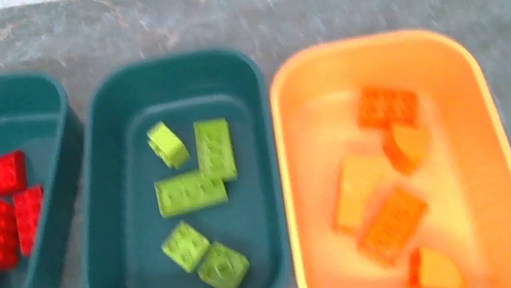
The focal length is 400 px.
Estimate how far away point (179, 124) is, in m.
0.42
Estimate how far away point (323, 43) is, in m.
0.42
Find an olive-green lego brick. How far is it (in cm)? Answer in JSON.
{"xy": [186, 245], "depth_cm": 35.6}
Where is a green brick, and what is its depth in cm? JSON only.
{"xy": [211, 134], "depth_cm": 39.2}
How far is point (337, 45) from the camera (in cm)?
34.4
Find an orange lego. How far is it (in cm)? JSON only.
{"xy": [396, 221], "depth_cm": 33.1}
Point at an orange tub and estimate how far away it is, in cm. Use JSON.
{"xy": [480, 221], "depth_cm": 31.8}
